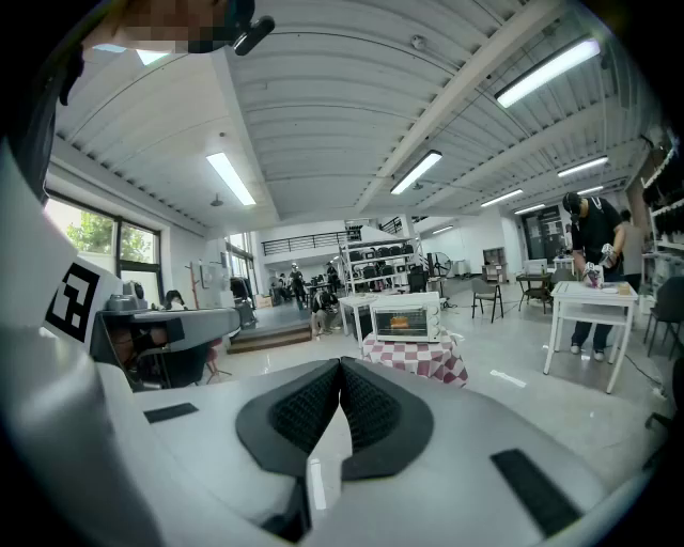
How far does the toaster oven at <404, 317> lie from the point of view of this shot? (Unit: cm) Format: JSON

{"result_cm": 92}

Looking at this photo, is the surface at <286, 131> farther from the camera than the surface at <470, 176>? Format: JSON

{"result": false}

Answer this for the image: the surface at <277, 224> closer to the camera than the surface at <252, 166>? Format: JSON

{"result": false}

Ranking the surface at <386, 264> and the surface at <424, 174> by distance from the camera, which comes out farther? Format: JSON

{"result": "surface at <386, 264>"}

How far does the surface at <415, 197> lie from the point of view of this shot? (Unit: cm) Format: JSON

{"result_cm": 358}

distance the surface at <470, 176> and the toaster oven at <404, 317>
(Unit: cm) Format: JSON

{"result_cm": 358}

